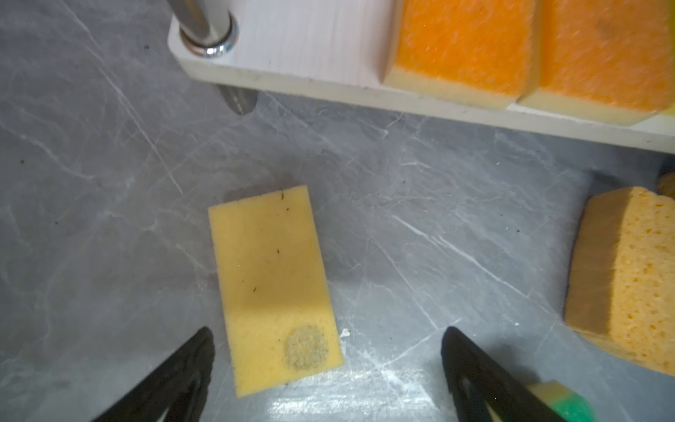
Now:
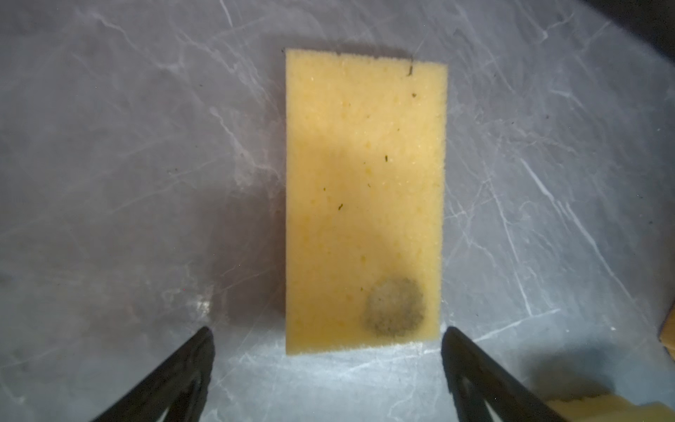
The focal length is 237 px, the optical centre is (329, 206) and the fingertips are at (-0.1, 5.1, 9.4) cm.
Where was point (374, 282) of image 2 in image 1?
[287, 333]
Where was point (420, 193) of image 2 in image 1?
[306, 266]
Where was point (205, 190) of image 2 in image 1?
[179, 295]
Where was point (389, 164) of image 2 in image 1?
[281, 254]
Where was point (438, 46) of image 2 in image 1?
[312, 163]
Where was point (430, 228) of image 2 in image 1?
[319, 287]
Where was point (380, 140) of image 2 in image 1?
[272, 241]
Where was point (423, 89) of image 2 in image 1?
[293, 203]
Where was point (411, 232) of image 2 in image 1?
[306, 293]
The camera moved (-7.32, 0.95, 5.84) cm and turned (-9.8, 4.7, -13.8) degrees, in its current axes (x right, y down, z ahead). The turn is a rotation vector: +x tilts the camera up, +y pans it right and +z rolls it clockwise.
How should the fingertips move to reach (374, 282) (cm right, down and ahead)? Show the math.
In image 1: (287, 333)
Lens distortion: small
Without the rotation = (287, 333) rotated by (9.8, -4.7, 13.8) degrees = (247, 272)
Parallax in x = 247 - 374 = -127 px
Pixels from centre = 247 - 329 = -82 px
Depth = (focal length * move right - pixels from centre * move ahead) / parallax = (237 * (-7.32) - (-82) * 5.84) / (-127) = (-1734.84 - (-478.88)) / (-127) = -1255.96 / (-127) = 9.9 cm
Right of the camera ≈ 1.9 cm
Down from the camera ≈ 2.9 cm
Offset = (right, down, depth) - fingertips = (1.9, 2.9, 9.9) - (-0.1, 5.1, 9.4) = (2.0, -2.2, 0.5) cm
Between the fingers? maybe
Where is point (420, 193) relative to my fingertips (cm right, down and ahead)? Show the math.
In image 1: (306, 266)
Lens distortion: small
Without the rotation = (306, 266) rotated by (9.8, -4.7, 13.8) degrees = (278, 216)
Parallax in x = 278 - 420 = -142 px
Pixels from centre = 278 - 329 = -51 px
Depth = (focal length * move right - pixels from centre * move ahead) / parallax = (237 * (-7.32) - (-51) * 5.84) / (-142) = (-1734.84 - (-297.84)) / (-142) = -1437 / (-142) = 10.1 cm
Right of the camera = (x - centre x) * depth / focal length = (420 - 329) * 10.1 / 237 = 3.9 cm
Down from the camera = (y - centre y) * depth / focal length = (193 - 206) * 10.1 / 237 = -0.6 cm
Offset = (right, down, depth) - fingertips = (3.9, -0.6, 10.1) - (-0.1, 5.1, 9.4) = (4.0, -5.7, 0.7) cm
Between the fingers? no
